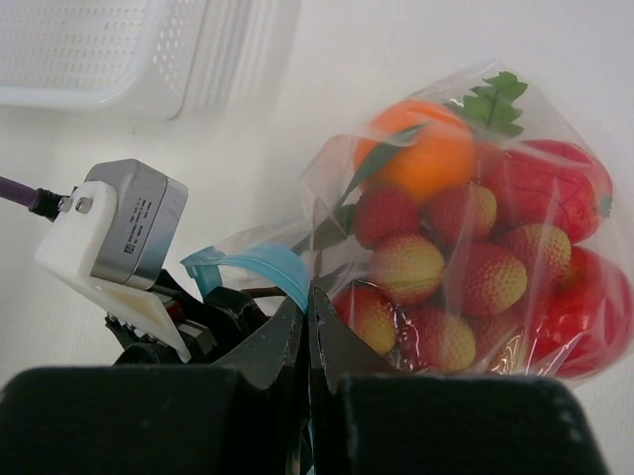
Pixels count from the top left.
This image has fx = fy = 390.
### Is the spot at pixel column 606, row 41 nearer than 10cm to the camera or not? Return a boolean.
false

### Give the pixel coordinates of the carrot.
carrot not visible

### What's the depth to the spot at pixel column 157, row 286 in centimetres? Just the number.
17.5

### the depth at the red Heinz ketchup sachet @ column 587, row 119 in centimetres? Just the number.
not in frame

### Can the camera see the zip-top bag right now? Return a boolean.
true

